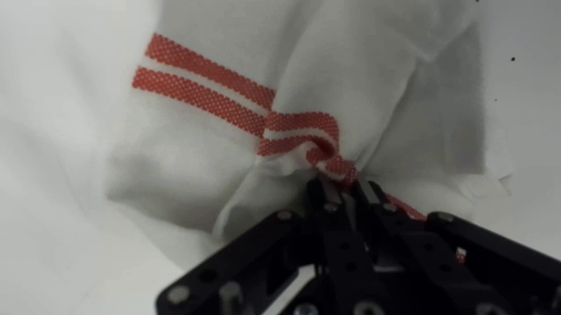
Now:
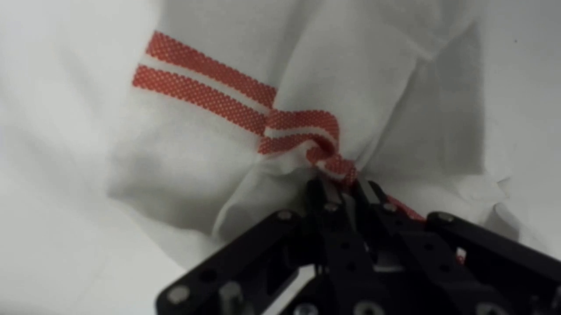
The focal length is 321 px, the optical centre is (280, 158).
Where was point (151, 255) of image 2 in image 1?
[140, 278]
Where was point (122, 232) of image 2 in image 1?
[113, 255]
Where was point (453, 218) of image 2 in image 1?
on the gripper
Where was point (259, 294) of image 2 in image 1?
on the gripper
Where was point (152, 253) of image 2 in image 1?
[141, 276]
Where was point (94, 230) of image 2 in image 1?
[87, 253]
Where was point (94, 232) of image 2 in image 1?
[86, 255]
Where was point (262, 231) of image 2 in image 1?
on the gripper
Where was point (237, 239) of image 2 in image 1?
on the gripper
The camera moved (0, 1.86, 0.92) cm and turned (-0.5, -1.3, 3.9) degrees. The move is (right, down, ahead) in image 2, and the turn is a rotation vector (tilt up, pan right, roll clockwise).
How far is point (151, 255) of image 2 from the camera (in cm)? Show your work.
In image 1: (140, 278)
Lens distortion: small
Corrected for the turn = (140, 278) rotated by (0.5, 1.3, -3.9) degrees = (157, 283)
Parallax in y = 283 - 255 = 28 px
Pixels from centre = 283 - 158 = 125 px
Depth = (focal length * move down - pixels from centre * move ahead) / parallax = (321 * 1.86 - 125 * 0.92) / 28 = (597.06 - 115) / 28 = 482.06 / 28 = 17.2 cm
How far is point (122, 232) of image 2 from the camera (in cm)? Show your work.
In image 1: (113, 255)
Lens distortion: small
Corrected for the turn = (113, 255) rotated by (0.5, 1.3, -3.9) degrees = (129, 262)
Parallax in y = 262 - 232 = 30 px
Pixels from centre = 262 - 158 = 104 px
Depth = (focal length * move down - pixels from centre * move ahead) / parallax = (321 * 1.86 - 104 * 0.92) / 30 = (597.06 - 95.68) / 30 = 501.38 / 30 = 16.7 cm
